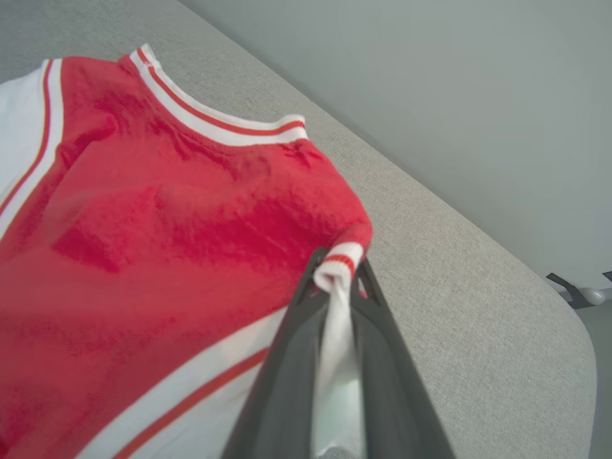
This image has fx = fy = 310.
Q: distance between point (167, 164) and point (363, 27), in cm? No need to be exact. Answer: 35 centimeters
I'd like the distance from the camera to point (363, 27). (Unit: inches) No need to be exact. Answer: 16 inches
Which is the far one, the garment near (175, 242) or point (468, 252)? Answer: point (468, 252)
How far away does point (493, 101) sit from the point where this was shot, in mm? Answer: 402 millimeters
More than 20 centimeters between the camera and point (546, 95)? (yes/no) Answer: yes
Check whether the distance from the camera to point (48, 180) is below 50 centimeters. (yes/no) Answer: yes
